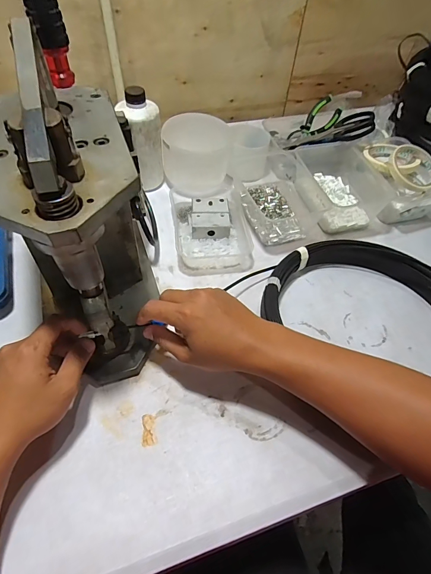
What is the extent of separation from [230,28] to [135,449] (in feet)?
2.829

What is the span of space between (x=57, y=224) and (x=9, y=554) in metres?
0.291

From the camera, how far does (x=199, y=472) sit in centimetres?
34.7

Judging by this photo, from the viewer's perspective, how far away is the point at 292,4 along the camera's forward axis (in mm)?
771

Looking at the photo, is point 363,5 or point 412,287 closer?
point 412,287

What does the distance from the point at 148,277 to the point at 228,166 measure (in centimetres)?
28.7

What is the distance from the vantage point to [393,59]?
0.914m

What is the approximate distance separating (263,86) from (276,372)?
829 millimetres

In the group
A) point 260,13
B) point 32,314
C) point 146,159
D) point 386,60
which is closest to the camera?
point 32,314

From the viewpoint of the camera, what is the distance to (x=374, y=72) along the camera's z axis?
0.952 m

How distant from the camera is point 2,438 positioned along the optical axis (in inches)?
11.19

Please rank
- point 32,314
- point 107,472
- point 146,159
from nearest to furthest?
point 107,472 < point 32,314 < point 146,159

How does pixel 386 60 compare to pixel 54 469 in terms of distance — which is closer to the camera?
pixel 54 469

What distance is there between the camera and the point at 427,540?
0.531 metres

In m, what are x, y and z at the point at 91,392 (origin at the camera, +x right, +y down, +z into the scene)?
(-0.146, 0.123, 0.397)

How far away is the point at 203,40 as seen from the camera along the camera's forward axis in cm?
75.9

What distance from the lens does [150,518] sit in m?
0.319

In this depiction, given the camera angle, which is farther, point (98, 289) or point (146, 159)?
point (146, 159)

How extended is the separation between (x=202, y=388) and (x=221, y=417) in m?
0.040

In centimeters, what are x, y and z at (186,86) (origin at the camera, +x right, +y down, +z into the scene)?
(-7.1, -48.2, 81.7)

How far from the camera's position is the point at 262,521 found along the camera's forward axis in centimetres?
32.3

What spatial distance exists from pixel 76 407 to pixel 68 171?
0.259 meters

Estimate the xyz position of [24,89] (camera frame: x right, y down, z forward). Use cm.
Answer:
(-14.4, -14.8, 25.5)
